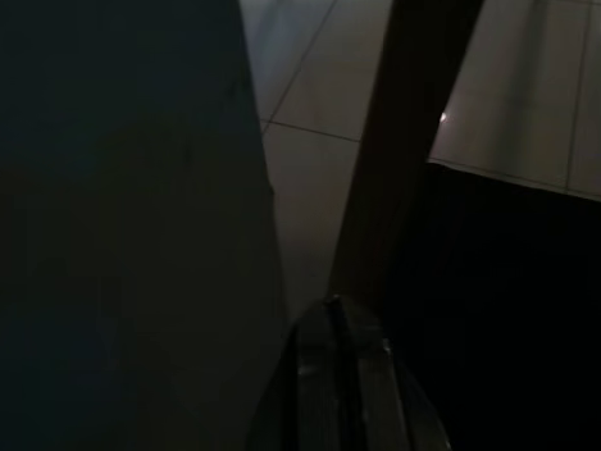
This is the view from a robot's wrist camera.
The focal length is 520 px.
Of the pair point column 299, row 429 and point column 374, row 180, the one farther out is point column 374, row 180.
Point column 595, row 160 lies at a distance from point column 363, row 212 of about 29 inches.
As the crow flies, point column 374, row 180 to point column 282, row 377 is 12 inches.
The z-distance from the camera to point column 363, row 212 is 16 inches.
